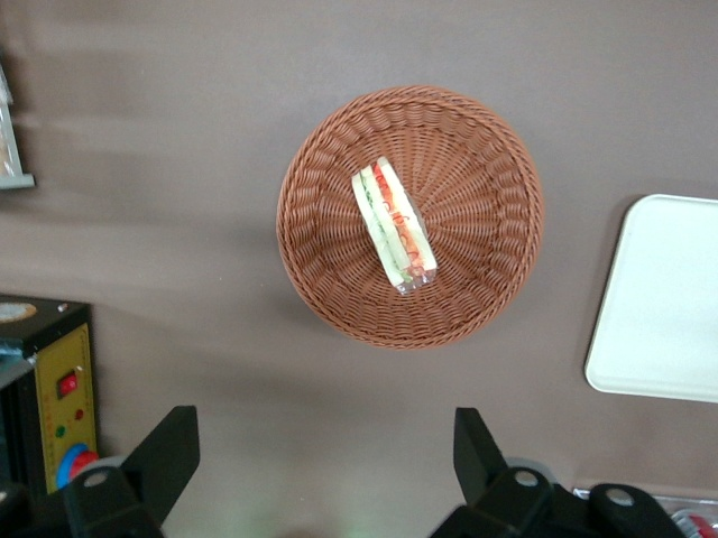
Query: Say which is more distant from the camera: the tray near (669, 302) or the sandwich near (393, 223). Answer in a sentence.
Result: Of the tray near (669, 302) and the sandwich near (393, 223), the one farther from the camera is the tray.
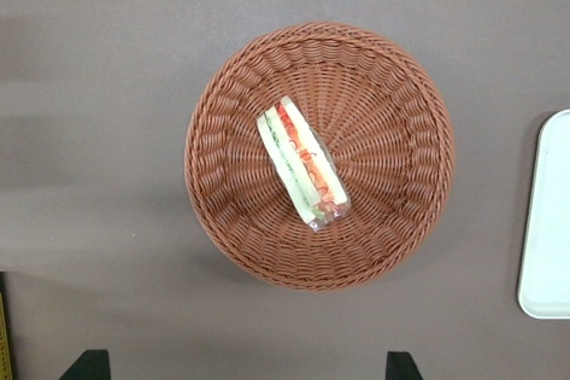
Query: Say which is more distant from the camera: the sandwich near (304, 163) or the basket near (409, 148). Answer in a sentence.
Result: Of the sandwich near (304, 163) and the basket near (409, 148), the one farther from the camera is the basket.
